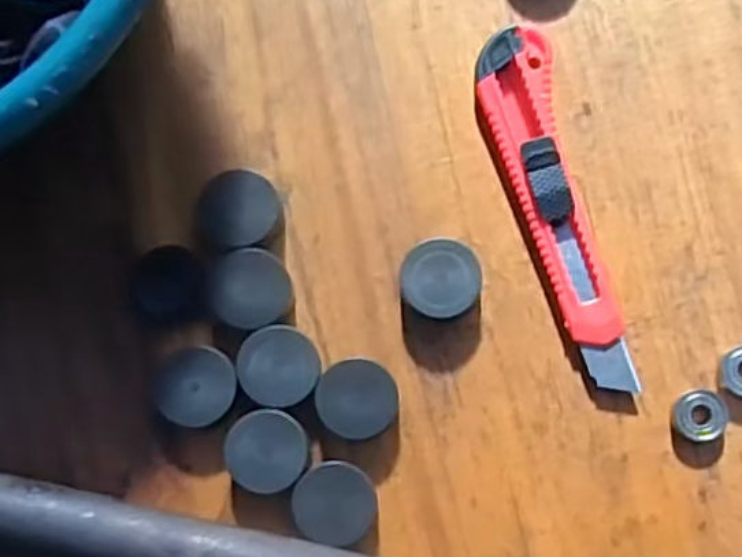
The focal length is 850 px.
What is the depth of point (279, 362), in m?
0.338
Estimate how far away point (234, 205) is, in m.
0.343
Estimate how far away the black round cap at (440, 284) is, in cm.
34.9
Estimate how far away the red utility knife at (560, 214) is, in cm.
35.3
